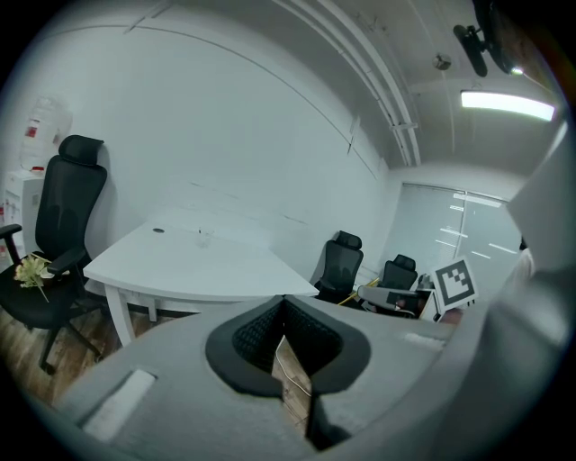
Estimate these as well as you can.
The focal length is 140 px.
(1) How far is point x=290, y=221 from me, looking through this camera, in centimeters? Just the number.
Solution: 120.7
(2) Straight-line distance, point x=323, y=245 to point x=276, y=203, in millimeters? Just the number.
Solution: 781
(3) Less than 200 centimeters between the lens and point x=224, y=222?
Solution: yes
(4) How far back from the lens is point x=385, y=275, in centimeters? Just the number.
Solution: 177.3
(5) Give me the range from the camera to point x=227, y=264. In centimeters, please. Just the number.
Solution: 59.9
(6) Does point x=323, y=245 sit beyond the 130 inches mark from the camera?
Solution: no
